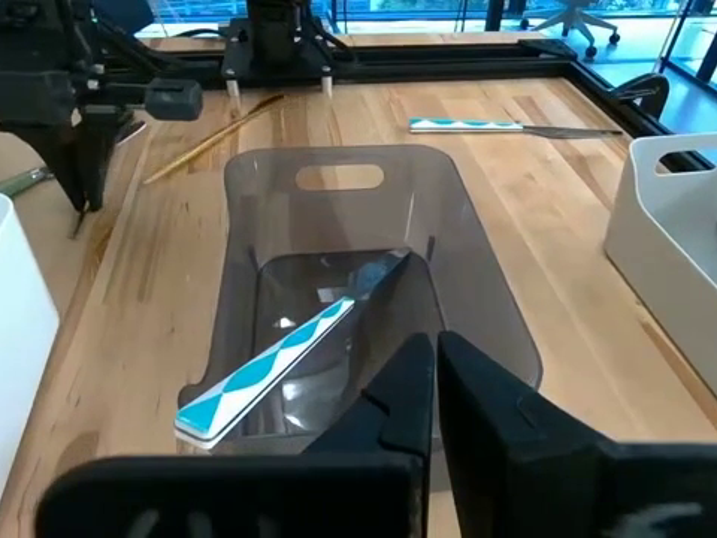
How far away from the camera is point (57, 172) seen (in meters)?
0.37

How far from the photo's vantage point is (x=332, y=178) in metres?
0.33

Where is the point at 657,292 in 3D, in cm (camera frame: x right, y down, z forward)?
(19.4, 1.5, 30.1)

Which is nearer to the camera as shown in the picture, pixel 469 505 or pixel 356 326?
pixel 469 505

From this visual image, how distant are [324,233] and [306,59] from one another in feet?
1.00

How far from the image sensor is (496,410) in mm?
67

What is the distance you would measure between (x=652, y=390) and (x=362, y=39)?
58.3cm

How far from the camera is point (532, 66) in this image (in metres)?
0.61

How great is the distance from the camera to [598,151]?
47.2cm

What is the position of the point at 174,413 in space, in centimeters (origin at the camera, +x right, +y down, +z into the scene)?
(-9.8, 7.7, 26.3)

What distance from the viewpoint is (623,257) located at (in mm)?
333

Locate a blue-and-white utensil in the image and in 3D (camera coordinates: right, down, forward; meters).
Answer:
(268,372), at (-0.034, 0.039, 0.187)

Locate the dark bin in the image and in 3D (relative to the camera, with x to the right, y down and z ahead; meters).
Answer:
[341,281], at (-0.011, 0.009, 0.338)

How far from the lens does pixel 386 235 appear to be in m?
0.35

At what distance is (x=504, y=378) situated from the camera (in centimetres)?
7.8

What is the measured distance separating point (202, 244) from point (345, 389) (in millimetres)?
165

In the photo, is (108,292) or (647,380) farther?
(108,292)

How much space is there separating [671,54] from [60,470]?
3.97 m

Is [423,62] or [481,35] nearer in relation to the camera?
[423,62]
